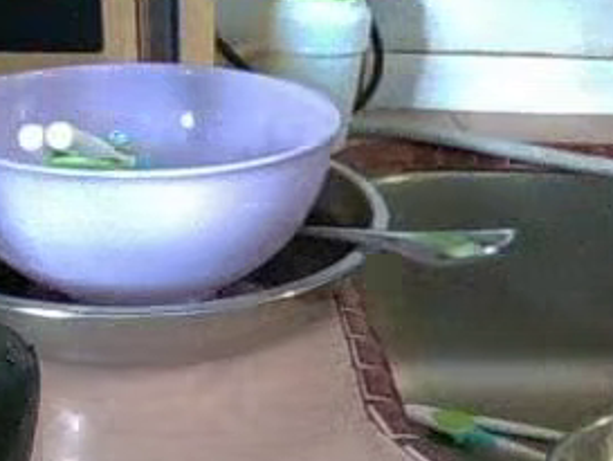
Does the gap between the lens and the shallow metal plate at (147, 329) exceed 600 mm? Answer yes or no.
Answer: No.
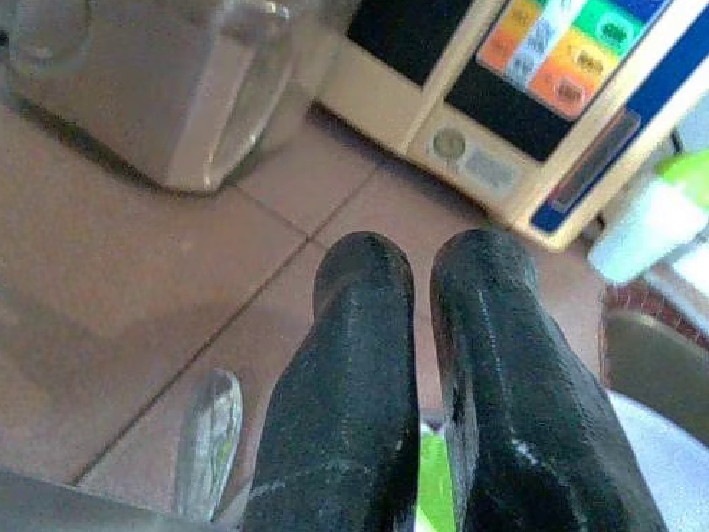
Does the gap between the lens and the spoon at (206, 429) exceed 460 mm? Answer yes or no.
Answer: No.
